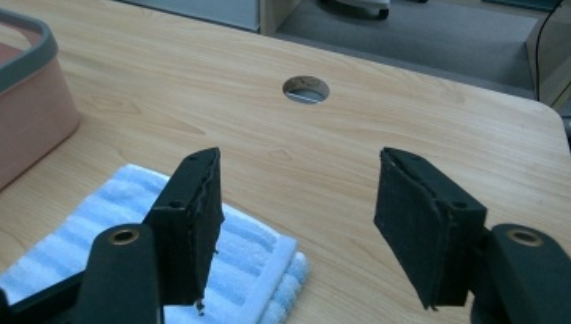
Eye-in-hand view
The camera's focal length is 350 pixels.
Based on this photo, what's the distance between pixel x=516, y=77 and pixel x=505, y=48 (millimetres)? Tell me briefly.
It's about 233 millimetres.
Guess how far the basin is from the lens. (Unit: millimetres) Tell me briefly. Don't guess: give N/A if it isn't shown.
Approximately 235 millimetres.
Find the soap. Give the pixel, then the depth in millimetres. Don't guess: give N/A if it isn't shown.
N/A
